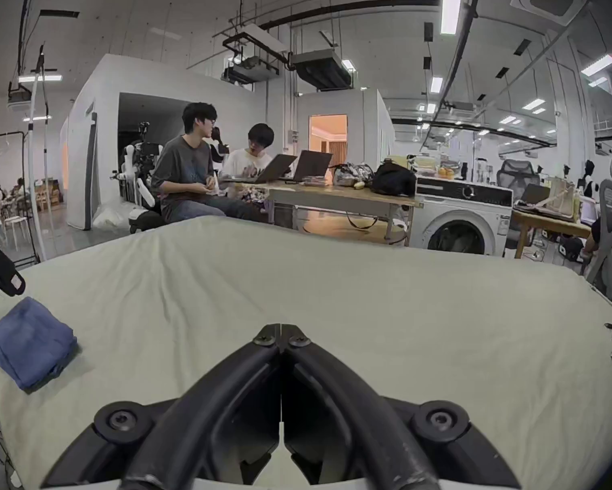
From the lens, the surface at <140, 53> is about 2.93 m away.
Looking through the camera, the surface at <228, 196> is about 1.60 m away.
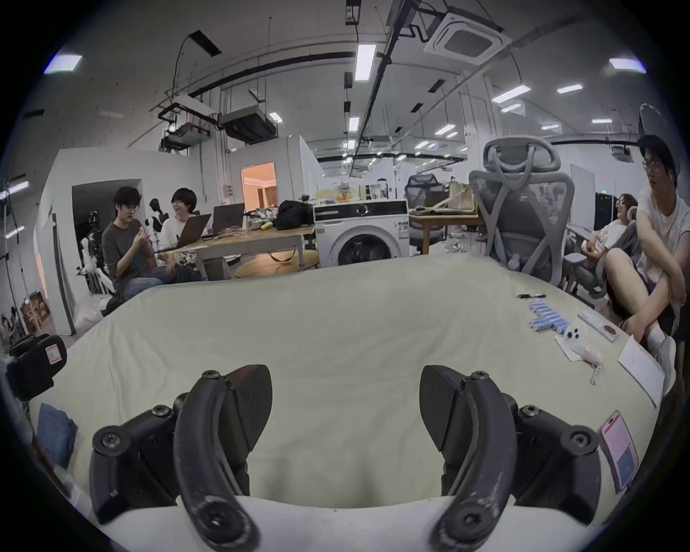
From the lens, the surface at <438, 114> is about 5.41 m away.
Looking through the camera, the surface at <257, 414> is about 0.09 m away.
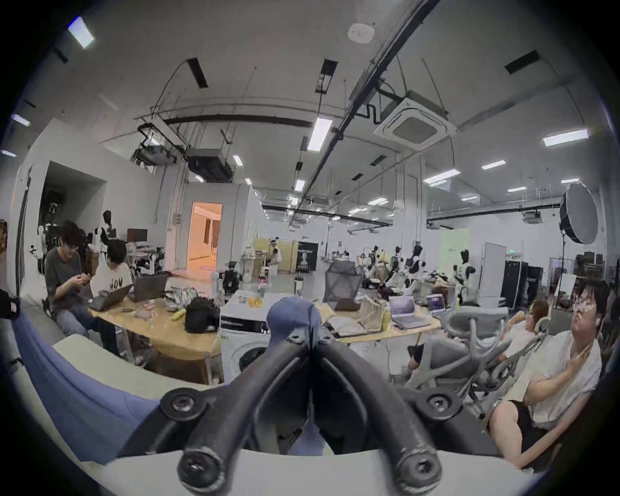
From the lens, the surface at <239, 248> is about 5.68 m away.
Looking through the camera, the surface at <391, 156> is about 6.04 m away.
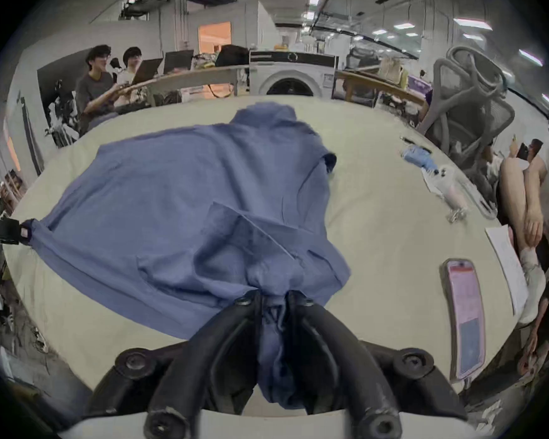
From the lens, the surface at <338, 148> is about 0.34 m away.
Looking through the camera, the surface at <140, 157> is about 0.27 m away.
